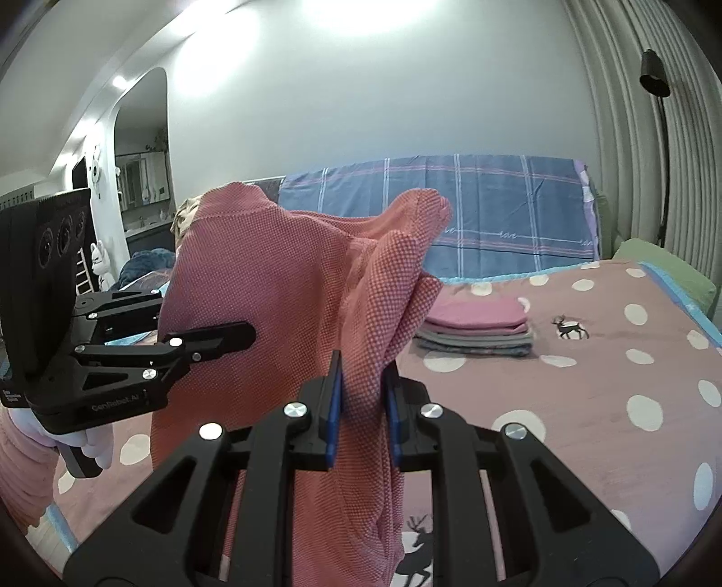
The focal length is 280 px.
* **depth diff the spot at (x=307, y=199) - the spot at (x=290, y=436):** 119.6 cm
* **distance camera to the spot at (x=437, y=393):** 34.9 cm
* **the spot at (x=507, y=296)/the spot at (x=405, y=351) farther from lens:** the spot at (x=507, y=296)
* **the spot at (x=290, y=436) / the spot at (x=307, y=199) distance:** 130.0 cm
* **the spot at (x=478, y=238) distance from lens:** 99.1 cm
* **the spot at (x=329, y=150) depth estimate:** 132.2 cm
